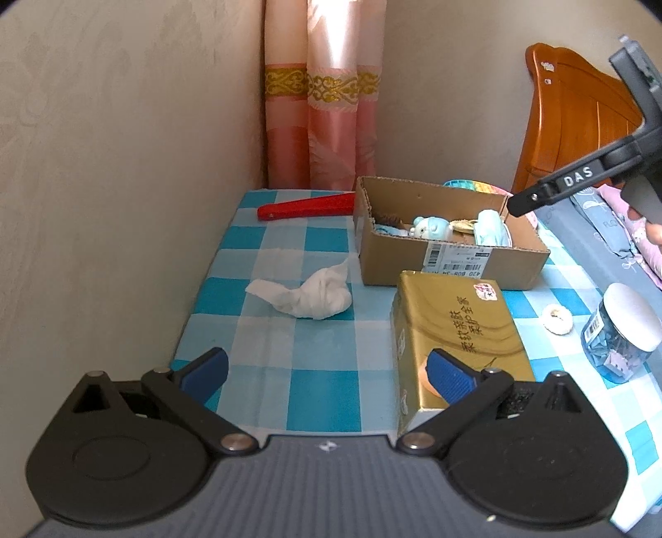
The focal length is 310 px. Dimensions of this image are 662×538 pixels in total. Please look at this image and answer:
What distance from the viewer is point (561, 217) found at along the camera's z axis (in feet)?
2.57

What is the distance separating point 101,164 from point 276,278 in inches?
8.80

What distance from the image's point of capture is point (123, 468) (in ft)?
0.14

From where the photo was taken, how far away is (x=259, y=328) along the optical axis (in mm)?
279

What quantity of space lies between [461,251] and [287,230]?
22.7 centimetres

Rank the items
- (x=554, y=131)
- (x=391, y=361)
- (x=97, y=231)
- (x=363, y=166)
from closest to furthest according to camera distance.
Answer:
(x=97, y=231)
(x=391, y=361)
(x=363, y=166)
(x=554, y=131)

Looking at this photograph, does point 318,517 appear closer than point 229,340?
Yes

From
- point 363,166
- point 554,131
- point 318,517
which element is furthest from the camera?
point 554,131

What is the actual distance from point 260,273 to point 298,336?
0.10m

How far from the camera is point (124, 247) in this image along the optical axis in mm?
174

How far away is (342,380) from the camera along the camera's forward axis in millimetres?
239

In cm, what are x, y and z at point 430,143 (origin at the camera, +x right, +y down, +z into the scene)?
(40.5, -52.2, 106.9)

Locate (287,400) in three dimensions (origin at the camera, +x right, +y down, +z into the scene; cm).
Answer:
(-3.0, 9.4, 22.4)

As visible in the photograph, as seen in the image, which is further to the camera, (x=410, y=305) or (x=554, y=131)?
(x=554, y=131)

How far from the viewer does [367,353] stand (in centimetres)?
26.2

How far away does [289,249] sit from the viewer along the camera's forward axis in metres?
0.38

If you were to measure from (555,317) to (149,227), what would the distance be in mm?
422

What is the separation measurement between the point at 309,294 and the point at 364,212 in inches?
4.49

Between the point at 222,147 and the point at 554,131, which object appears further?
the point at 554,131

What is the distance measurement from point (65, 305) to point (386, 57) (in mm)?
1141

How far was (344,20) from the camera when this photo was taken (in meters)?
0.37

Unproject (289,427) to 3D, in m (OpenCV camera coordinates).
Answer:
(-0.027, 0.109, 0.206)

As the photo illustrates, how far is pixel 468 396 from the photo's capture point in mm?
76
